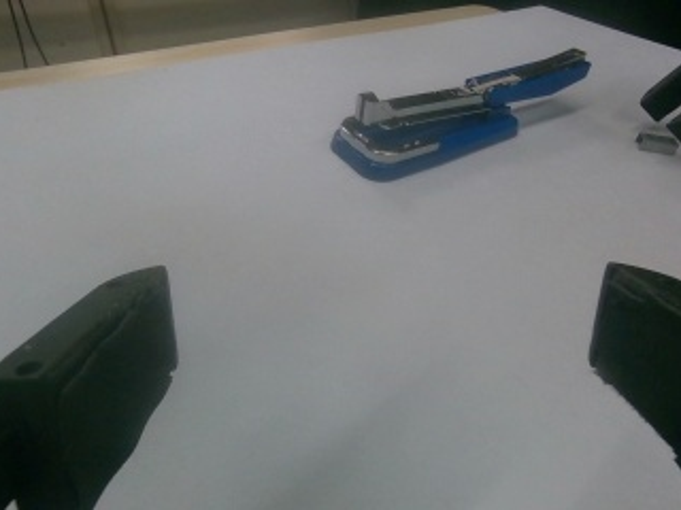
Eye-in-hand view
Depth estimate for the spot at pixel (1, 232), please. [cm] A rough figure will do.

22 cm

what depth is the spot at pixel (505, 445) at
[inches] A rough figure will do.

6 in

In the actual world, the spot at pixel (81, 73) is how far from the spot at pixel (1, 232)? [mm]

259 mm

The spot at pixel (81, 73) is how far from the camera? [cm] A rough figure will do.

42 cm

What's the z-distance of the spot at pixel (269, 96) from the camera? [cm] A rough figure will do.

35 cm

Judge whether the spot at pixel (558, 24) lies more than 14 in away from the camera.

Yes

